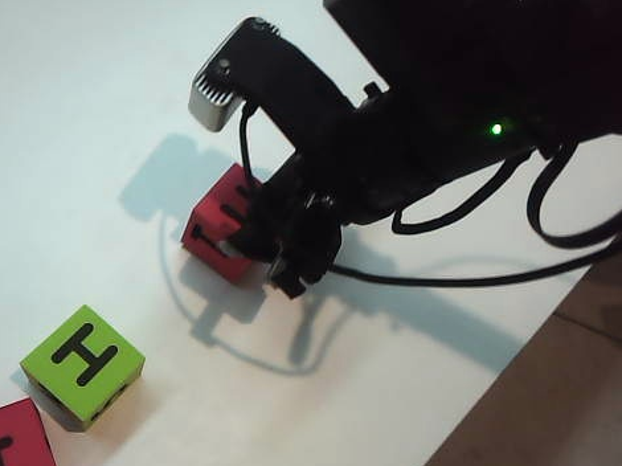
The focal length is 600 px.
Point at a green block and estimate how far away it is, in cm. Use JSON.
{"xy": [85, 363], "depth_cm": 35.5}
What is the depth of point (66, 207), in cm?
43.9
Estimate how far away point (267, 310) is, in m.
0.445
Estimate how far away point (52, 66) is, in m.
0.476
